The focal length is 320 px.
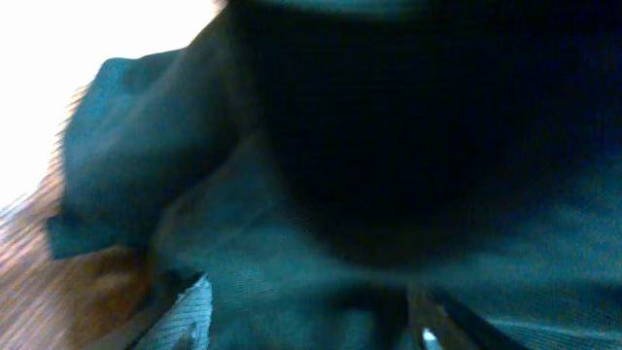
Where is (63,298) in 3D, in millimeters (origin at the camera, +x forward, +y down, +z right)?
(141, 55, -112)

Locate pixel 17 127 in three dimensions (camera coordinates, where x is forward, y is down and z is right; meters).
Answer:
(0.157, -0.024, -0.148)

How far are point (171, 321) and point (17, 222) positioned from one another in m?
0.124

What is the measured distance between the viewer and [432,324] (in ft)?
0.249

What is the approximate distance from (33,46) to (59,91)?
0.102ft

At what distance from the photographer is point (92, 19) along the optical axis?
227mm

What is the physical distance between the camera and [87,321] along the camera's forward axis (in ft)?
0.472

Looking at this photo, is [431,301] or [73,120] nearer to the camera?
[431,301]

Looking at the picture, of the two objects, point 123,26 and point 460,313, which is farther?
point 123,26

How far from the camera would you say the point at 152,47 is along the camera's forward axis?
0.863 feet

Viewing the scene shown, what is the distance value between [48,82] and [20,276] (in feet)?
0.366

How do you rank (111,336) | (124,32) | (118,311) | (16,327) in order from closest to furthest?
(111,336), (16,327), (118,311), (124,32)

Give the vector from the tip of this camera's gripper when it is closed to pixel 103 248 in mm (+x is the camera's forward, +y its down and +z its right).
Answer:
(64, 3, -105)

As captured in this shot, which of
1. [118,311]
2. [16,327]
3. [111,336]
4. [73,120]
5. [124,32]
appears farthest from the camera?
[124,32]

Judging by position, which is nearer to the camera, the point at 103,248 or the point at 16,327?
the point at 16,327

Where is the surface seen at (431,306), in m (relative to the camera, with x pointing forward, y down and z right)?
(0.076, 0.032, 0.029)

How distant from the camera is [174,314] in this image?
2.79 inches

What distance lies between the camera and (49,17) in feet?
0.655

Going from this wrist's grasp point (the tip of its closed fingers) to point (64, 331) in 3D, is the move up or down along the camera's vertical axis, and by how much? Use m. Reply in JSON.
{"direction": "down", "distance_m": 0.034}

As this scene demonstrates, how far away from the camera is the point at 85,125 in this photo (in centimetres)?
17.3

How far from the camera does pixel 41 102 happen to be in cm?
17.2

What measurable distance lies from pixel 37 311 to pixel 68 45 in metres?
0.163

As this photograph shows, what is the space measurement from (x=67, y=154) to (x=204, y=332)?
0.135 m

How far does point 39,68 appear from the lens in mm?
180

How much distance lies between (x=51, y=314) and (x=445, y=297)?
0.160 meters

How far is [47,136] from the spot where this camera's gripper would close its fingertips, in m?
0.166

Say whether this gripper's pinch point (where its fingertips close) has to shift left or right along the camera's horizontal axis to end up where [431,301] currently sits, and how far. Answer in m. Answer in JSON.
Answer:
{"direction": "right", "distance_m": 0.030}
